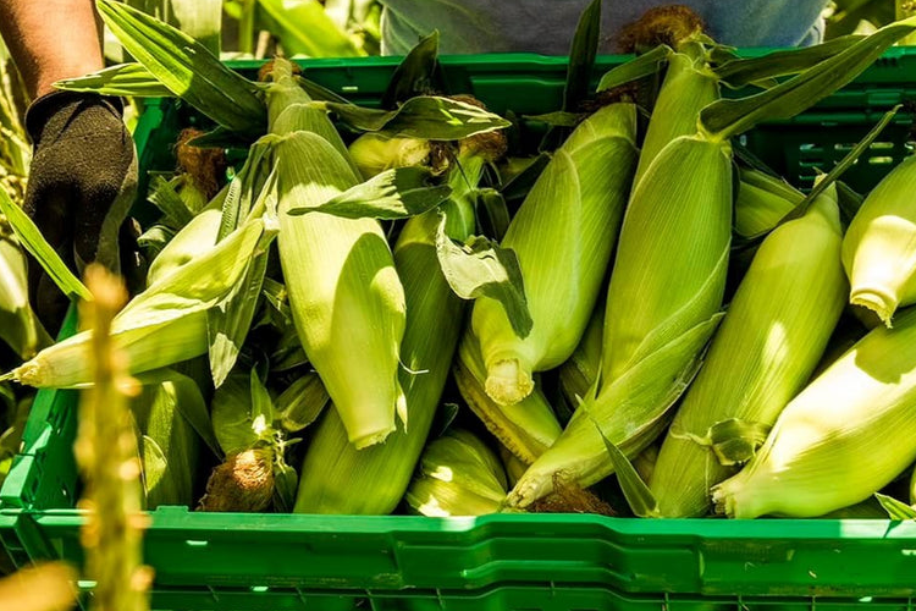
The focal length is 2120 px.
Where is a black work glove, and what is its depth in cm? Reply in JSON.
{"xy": [78, 191], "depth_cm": 124.4}
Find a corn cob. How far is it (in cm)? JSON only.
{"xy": [651, 285], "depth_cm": 120.4}
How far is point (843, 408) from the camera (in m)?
1.13
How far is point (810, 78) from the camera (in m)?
1.25
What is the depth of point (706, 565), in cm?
106.5
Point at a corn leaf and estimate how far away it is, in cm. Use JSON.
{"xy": [816, 78], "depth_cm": 125.6}
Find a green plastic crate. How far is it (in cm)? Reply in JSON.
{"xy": [633, 584], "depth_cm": 107.4}
